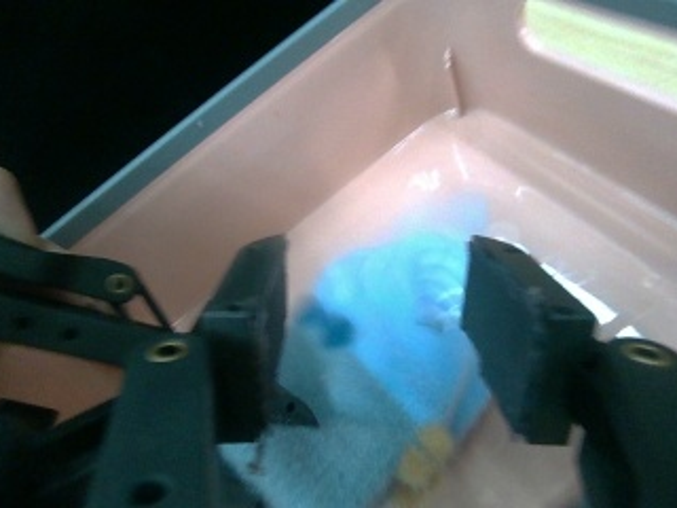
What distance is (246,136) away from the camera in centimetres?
21.2

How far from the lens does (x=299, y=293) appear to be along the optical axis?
0.235 m

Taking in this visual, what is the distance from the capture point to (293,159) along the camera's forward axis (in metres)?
0.231

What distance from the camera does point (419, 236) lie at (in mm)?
224

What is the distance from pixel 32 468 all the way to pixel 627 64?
0.647ft

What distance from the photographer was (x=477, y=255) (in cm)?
9.6

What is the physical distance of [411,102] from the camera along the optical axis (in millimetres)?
247

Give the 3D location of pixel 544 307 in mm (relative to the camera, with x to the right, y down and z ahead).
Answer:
(32, 8, 71)

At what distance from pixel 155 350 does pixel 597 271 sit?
17.8 cm

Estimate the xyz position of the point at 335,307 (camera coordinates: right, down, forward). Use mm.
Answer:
(-2, 26, 219)

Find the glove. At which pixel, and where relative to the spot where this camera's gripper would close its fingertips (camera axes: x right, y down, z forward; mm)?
(392, 371), offset (16, 43, 83)

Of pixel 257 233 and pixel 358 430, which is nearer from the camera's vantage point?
pixel 358 430

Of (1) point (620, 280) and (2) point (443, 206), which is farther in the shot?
(2) point (443, 206)

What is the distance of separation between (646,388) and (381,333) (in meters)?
0.147

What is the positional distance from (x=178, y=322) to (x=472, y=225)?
16.3cm

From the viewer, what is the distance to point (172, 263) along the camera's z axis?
23.0 cm

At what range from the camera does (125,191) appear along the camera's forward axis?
0.656 ft

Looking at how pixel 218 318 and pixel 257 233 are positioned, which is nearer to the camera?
pixel 218 318
